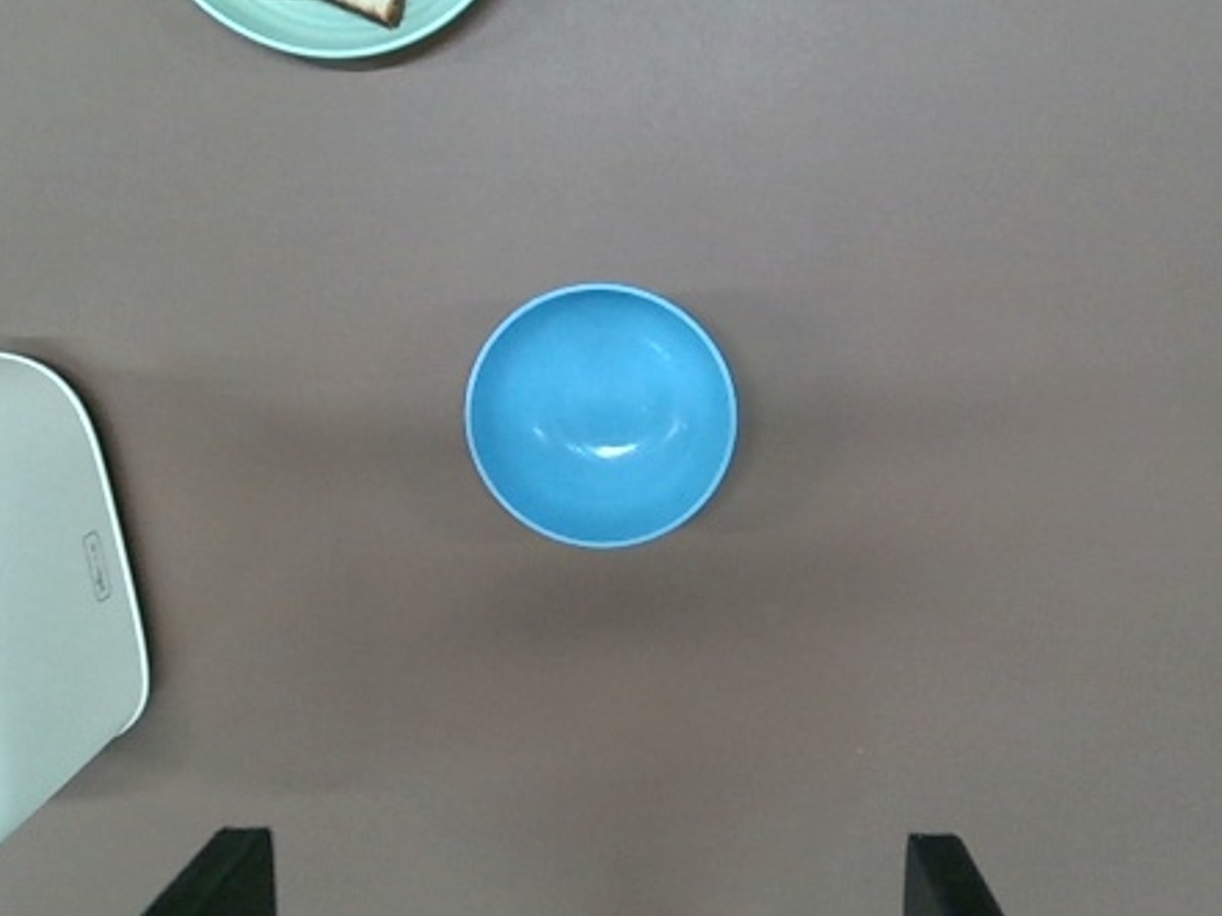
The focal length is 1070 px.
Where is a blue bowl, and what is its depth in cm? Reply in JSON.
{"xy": [602, 415], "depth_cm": 56.8}
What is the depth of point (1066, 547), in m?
0.589
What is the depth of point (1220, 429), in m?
0.569
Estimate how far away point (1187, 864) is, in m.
0.640
